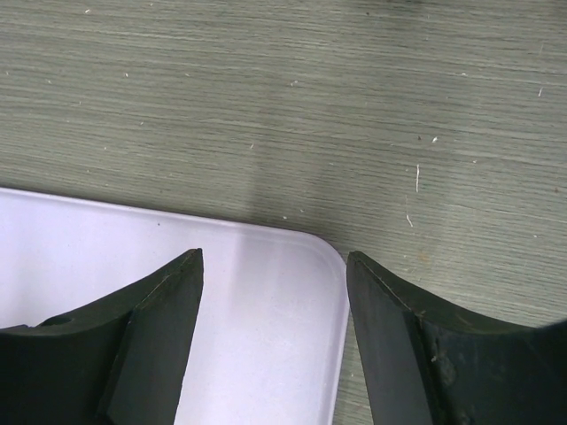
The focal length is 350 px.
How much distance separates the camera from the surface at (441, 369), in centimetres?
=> Maybe 6.4 centimetres.
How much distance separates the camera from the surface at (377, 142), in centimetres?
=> Maybe 21.4 centimetres.
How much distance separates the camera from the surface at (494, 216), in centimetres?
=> Maybe 20.5 centimetres.
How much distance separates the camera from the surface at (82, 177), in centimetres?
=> Maybe 24.8 centimetres.
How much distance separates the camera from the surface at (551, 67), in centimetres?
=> Maybe 19.7 centimetres.
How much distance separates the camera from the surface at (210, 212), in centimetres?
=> Maybe 23.4 centimetres.
